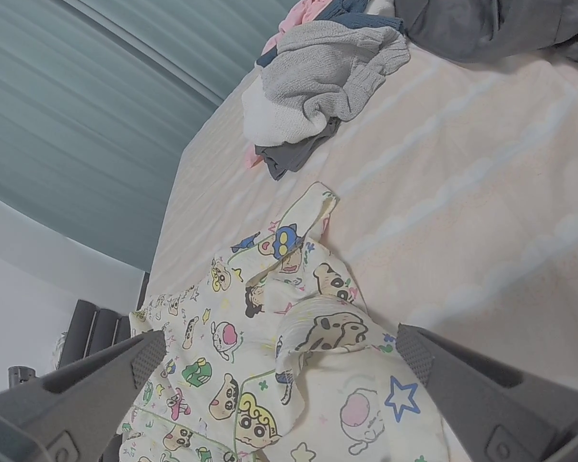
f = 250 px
The camera's distance to the surface at x=109, y=262 comes out to 181.1 centimetres.
Looking through the camera, the surface at x=71, y=210 is about 146.1 centimetres away.
The surface at x=366, y=370 has a depth from the camera of 16.8 centimetres.
From the camera's viewpoint, the closer of the surface at x=473, y=132 and the surface at x=283, y=159 is the surface at x=473, y=132.
From the surface at x=366, y=370 to the surface at x=401, y=67 it is 34.6 centimetres.
The depth of the surface at x=401, y=67 is 27.3 centimetres.
The z-distance from the camera to the surface at x=245, y=59 is 111.8 centimetres.
The actual distance between the surface at x=71, y=210 and the surface at x=245, y=59 is close to 164.5 centimetres.
